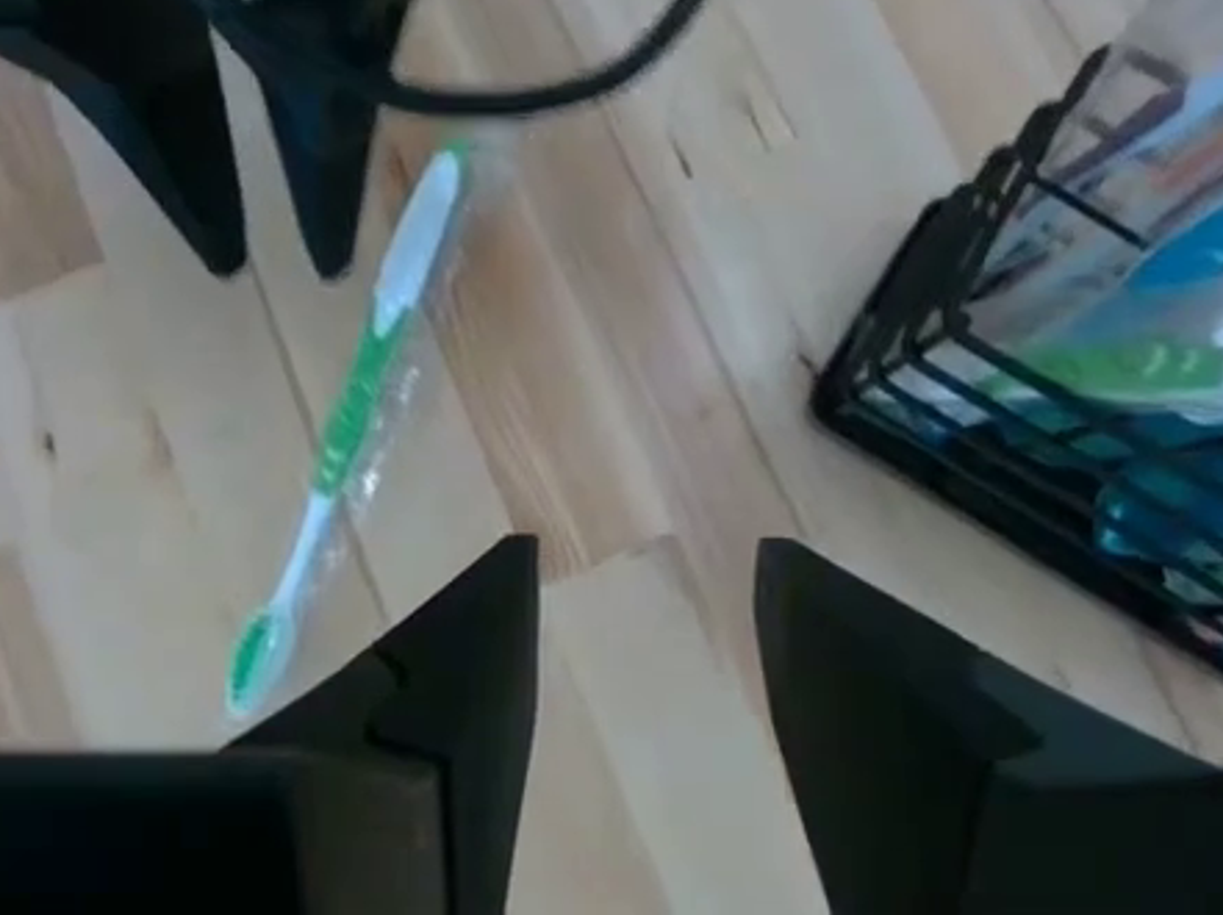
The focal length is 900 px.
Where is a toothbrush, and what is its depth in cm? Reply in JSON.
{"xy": [425, 225], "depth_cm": 27.4}
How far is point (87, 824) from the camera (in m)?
0.035
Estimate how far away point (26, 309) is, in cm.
27.9
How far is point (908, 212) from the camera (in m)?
0.284
